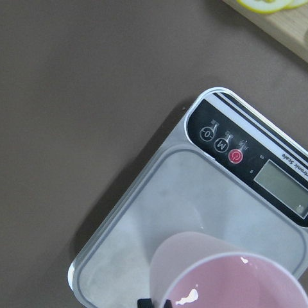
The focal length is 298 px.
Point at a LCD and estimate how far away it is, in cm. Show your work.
Position in the image: (285, 188)
Edge pixels: (277, 199), (293, 180)
Apparent span = sqrt((293 - 277)**2 + (199 - 180)**2) = 25 px
True span ~ 2.0 cm
Depth = focal length * true span / apparent span = 298 * 2.0 / 25 = 23.8 cm
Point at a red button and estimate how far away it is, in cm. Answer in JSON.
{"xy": [237, 156], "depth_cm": 23.8}
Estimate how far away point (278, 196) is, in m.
0.242
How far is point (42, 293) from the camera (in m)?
0.260
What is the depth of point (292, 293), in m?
0.183
